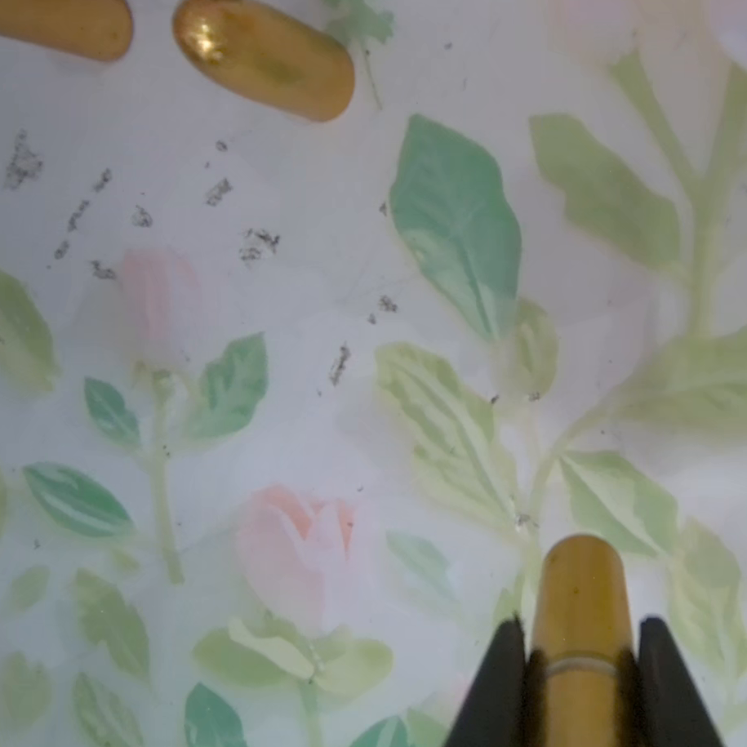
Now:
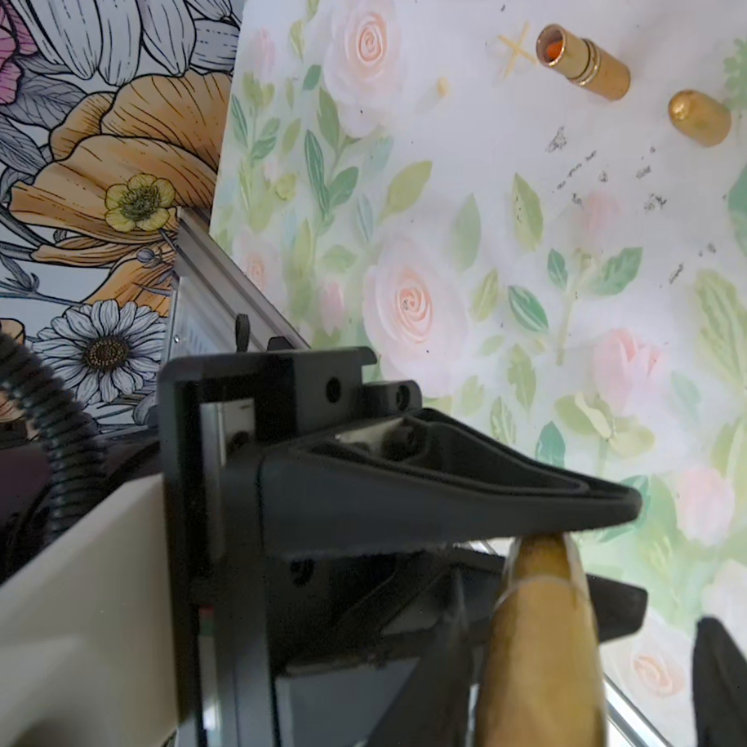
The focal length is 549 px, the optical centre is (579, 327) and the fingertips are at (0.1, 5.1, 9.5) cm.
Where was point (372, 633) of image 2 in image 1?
out of view
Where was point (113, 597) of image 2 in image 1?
out of view
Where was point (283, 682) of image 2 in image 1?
out of view
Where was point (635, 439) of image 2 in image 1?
[359, 664]
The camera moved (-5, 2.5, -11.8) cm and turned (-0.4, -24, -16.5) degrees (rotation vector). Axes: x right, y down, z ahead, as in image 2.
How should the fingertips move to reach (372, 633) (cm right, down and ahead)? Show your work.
In image 1: out of view, so can't triangulate
Estimated depth ≈ 12.6 cm
Right of the camera ≈ -4.7 cm
Down from the camera ≈ 6.5 cm
Offset = (right, down, depth) - fingertips = (-4.7, 6.5, 12.6) - (0.1, 5.1, 9.5) = (-4.8, 1.4, 3.1) cm
Would the fingertips close on that exact spot? no
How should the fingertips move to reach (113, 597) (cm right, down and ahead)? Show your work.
In image 1: out of view, so can't triangulate
Estimated depth ≈ 10.1 cm
Right of the camera ≈ -8.6 cm
Down from the camera ≈ 4.6 cm
Offset = (right, down, depth) - fingertips = (-8.6, 4.6, 10.1) - (0.1, 5.1, 9.5) = (-8.7, -0.5, 0.6) cm
Would the fingertips close on that exact spot? no
